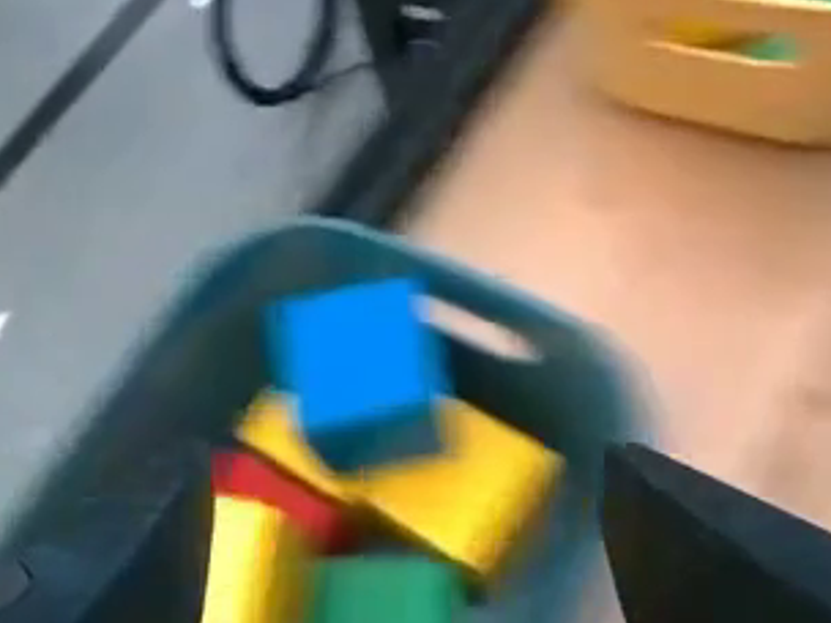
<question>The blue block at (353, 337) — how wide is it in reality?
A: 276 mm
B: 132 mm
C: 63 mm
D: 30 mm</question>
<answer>D</answer>
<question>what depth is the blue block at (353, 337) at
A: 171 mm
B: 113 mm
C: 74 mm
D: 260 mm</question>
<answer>A</answer>
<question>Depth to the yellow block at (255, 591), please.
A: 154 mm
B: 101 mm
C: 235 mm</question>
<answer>A</answer>
